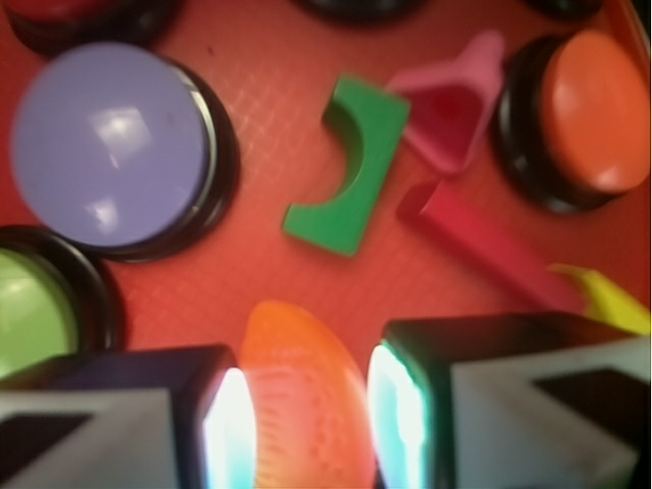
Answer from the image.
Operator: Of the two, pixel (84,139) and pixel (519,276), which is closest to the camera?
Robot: pixel (84,139)
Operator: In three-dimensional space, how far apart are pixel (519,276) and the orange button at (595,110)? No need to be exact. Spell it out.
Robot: eight centimetres
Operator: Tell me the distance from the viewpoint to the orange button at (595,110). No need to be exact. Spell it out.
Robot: thirteen centimetres
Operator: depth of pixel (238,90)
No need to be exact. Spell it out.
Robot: fifteen centimetres
